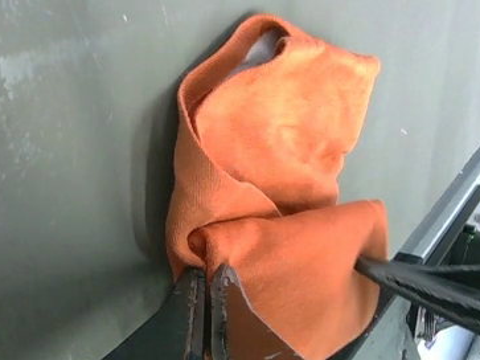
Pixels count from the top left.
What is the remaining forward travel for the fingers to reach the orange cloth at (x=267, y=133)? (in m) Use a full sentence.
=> The axial distance from the jaws to the orange cloth at (x=267, y=133) is 0.036 metres.
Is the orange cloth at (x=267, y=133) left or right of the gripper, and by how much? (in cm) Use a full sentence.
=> The lateral move that lines the hand up with the orange cloth at (x=267, y=133) is 1.7 centimetres to the right.
